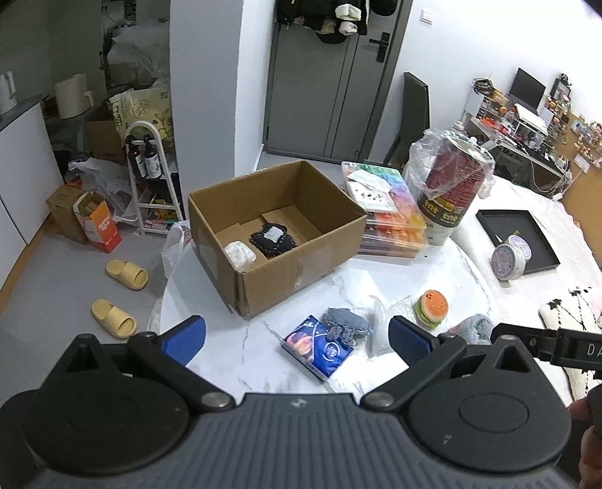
What's the camera depth reading for point <248, 424>? Answer in metres. Number only.
0.051
Report the depth difference of point <525, 304> with respect to the grey fluffy ball at <472, 327>. Answer in metres. Number only.
0.455
how far away is point <370, 192> from the camera in this shot
Answer in metres. Number only.
0.476
Checking: how far is point <449, 181> from my camera right now? Answer in metres. Number only.
0.396
Relative to the camera, is point <177, 303> nearer than point <133, 58>? (yes/no)
Yes.
Report the depth value at point <167, 193>. Answer in metres. Number only.
1.160
Tell me how far it is between point <167, 193> and the grey fluffy ball at <472, 327>. Answer in metres. Number only.
1.242
